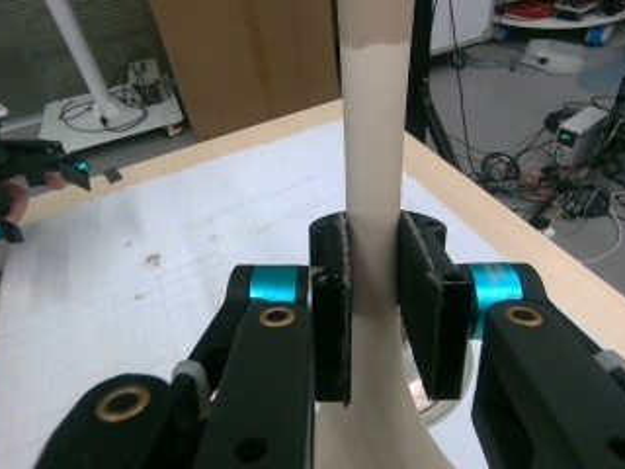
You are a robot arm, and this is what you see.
Prompt: Estimate the camera's range to the pale handle seen at column 375, row 147. Use centimeters. Number only.
Response: 9.7

Prompt: For this image, is the surface at column 586, row 298 less than 59 cm away from the camera?
Response: Yes

Prompt: Length of the straight line joining the pale handle seen at column 375, row 147 and the surface at column 602, row 116 (centimeters)? Number only.
Response: 173.2

Prompt: Which one's nearer, the surface at column 524, row 241 or the surface at column 602, row 116?
Response: surface at column 524, row 241

